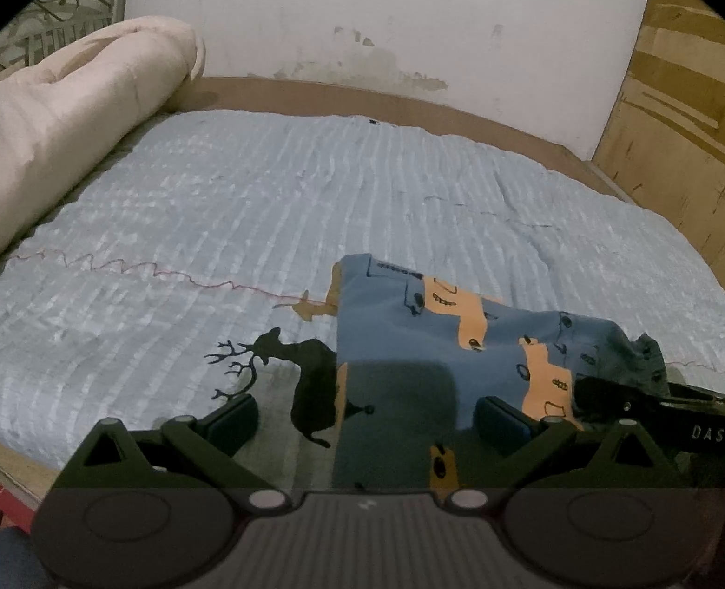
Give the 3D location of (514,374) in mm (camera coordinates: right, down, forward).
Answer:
(77, 40, 160)

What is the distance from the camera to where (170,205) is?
30.1 cm

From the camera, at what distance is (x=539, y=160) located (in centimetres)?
90.8

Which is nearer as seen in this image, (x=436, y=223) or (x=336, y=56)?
(x=436, y=223)

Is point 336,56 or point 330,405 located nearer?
point 330,405

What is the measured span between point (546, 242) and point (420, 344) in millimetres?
283

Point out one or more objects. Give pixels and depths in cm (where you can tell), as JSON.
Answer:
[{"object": "wooden panel", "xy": [682, 110]}, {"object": "light blue bedspread", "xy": [319, 189], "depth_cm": 35.8}, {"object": "rolled cream duvet", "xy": [77, 114]}]

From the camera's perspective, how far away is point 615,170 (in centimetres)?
108.4

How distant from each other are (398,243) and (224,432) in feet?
0.75

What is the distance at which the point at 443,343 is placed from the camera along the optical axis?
0.568 feet

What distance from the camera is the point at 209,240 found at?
26.1 cm

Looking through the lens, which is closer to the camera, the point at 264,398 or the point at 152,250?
the point at 264,398

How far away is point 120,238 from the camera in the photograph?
0.832 feet

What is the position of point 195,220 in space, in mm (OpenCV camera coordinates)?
(-151, -69, 283)

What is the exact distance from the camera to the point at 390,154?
0.47 metres

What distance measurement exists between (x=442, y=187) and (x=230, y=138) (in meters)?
0.31

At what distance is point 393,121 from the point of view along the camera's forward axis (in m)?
0.86

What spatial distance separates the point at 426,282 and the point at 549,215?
0.32 metres
